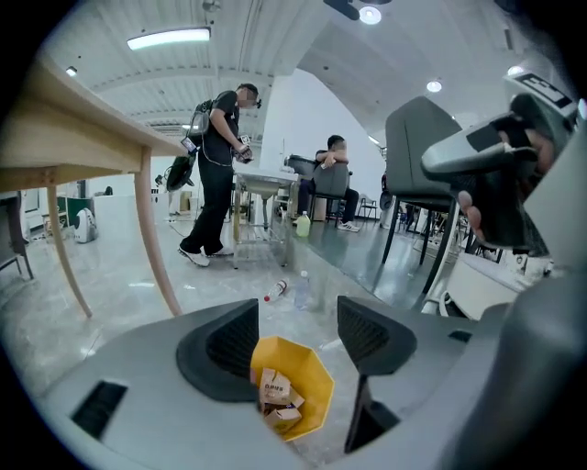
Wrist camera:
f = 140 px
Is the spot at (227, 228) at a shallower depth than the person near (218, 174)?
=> no
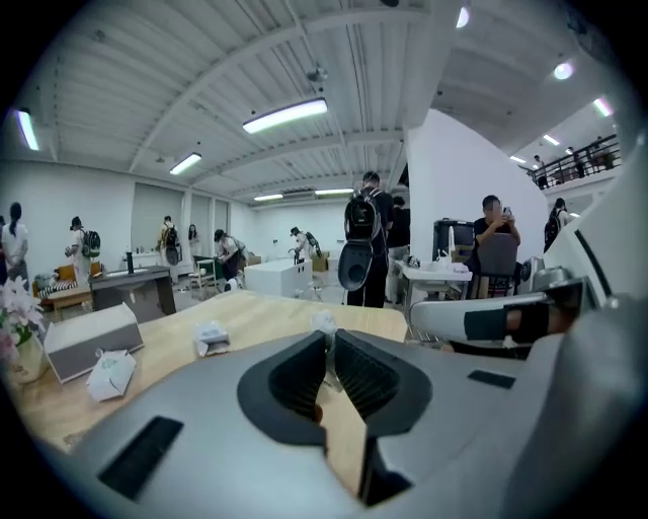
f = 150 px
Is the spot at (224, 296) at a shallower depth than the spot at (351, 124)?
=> yes
